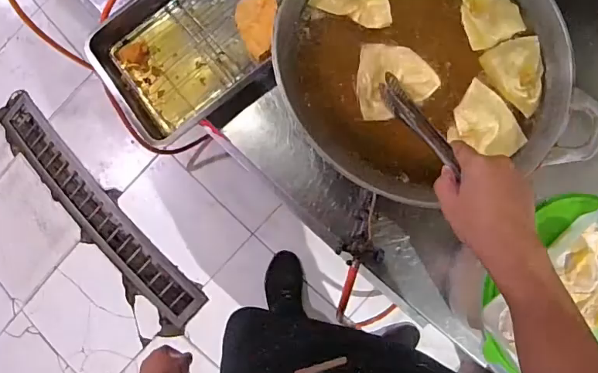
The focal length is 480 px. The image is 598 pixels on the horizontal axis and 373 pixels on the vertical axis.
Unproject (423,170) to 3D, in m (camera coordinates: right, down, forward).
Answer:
(0.176, -0.021, 0.661)

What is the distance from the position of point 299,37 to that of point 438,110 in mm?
232

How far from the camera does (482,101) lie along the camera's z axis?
669 millimetres

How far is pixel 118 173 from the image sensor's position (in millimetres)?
1553

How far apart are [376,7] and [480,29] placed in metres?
0.172

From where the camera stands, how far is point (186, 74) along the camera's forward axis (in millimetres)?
885

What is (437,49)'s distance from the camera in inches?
26.72

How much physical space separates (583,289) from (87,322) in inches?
58.27

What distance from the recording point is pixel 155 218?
1548 mm

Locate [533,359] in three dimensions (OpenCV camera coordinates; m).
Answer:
(0.222, 0.176, 0.403)

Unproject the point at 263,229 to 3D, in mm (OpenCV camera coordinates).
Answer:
(-111, 136, 1504)

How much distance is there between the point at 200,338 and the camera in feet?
4.814

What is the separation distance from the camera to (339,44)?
679 mm

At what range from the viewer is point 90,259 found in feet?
5.057

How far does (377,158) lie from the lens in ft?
2.173
